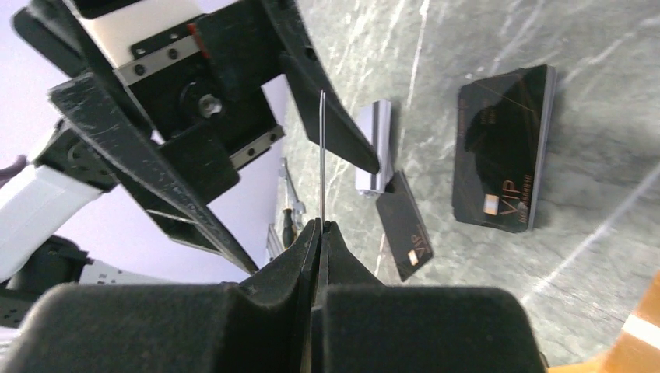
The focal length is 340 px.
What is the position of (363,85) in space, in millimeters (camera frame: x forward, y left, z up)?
(385, -32, 114)

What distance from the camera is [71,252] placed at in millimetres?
419

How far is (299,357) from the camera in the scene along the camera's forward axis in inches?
2.37

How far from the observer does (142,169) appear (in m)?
0.163

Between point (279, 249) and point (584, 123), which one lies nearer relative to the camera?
point (584, 123)

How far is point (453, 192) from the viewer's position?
0.236 m

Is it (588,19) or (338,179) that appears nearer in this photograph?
(588,19)

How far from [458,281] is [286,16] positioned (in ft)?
0.667

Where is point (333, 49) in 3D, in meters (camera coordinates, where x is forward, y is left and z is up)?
(0.485, 0.004, 0.195)

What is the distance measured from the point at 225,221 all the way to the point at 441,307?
0.850m

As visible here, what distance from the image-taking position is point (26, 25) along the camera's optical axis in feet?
0.688

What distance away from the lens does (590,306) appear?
151mm

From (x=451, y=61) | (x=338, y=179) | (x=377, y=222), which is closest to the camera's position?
(x=451, y=61)

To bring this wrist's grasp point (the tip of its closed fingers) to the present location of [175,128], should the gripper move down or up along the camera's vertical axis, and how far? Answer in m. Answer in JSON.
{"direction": "up", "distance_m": 0.052}

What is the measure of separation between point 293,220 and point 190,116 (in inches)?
17.61

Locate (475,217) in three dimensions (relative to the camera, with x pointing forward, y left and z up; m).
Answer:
(0.208, -0.086, -0.020)

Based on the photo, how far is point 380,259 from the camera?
0.333 meters

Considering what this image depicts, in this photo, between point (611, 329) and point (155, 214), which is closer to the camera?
point (611, 329)

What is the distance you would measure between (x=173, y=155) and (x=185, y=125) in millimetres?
20

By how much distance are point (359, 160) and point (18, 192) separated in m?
0.293

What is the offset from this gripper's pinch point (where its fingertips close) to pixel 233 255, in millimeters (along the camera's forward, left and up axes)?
(12, 43, -15)

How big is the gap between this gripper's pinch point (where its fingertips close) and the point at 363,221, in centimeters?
22.6

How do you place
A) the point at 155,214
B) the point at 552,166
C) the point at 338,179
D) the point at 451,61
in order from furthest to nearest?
the point at 338,179, the point at 451,61, the point at 155,214, the point at 552,166

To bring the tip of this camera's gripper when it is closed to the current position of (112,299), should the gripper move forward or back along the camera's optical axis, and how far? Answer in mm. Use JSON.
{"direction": "back", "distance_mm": 117}

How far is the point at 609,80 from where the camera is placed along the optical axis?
0.148m

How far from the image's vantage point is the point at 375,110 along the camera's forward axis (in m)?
0.328

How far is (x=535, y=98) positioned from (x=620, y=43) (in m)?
0.038
